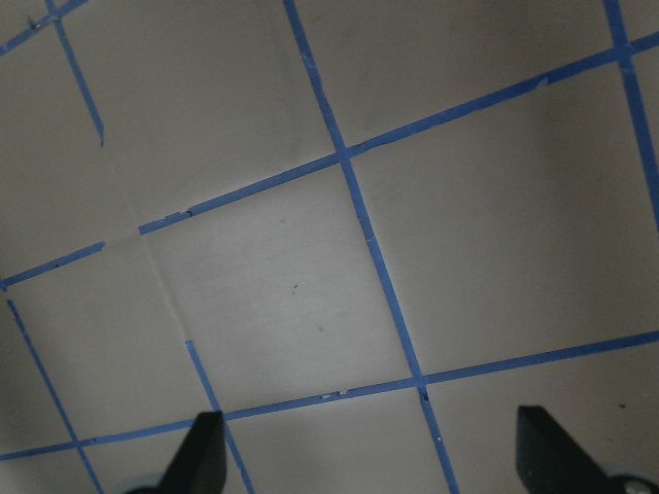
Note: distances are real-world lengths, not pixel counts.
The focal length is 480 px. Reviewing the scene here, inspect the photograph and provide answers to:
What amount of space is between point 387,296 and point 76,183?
0.373 m

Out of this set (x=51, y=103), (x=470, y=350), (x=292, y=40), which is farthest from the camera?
(x=51, y=103)

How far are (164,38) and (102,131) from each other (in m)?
0.124

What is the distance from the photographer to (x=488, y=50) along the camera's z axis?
0.396m

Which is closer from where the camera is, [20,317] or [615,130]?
[615,130]

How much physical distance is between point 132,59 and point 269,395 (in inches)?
15.36

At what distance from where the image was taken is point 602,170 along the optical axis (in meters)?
0.397

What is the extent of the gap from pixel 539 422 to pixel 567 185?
1.074ft

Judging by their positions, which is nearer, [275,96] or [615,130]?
[615,130]

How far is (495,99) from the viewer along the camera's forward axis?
0.404 metres

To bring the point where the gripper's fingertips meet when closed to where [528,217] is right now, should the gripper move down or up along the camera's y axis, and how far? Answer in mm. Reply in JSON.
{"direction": "up", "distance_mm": 84}

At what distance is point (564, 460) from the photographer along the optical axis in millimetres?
114

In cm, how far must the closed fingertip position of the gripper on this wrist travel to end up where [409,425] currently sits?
38.2

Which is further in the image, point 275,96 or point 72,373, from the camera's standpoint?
point 72,373

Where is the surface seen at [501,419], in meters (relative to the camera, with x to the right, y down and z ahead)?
(0.171, 0.173, 0.480)

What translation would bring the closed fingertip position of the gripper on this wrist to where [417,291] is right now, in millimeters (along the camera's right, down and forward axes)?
(72, -14, 309)

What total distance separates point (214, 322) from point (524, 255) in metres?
0.335

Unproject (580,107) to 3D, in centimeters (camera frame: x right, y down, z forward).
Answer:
(20.2, -11.4, 38.9)

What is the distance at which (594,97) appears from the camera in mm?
385

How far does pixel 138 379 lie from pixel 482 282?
1.412 feet

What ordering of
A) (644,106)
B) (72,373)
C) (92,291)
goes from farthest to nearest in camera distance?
(72,373) → (92,291) → (644,106)

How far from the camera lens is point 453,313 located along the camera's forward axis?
46.5cm

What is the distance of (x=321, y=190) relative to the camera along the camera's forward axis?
18.43 inches

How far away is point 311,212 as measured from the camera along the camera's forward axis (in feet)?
1.565

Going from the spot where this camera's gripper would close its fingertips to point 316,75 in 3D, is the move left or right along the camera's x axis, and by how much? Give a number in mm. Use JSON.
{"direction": "left", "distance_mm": 26}

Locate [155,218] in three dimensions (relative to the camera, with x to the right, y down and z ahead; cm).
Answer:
(-19.4, -3.1, 52.8)

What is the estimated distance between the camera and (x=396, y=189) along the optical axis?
0.448 metres
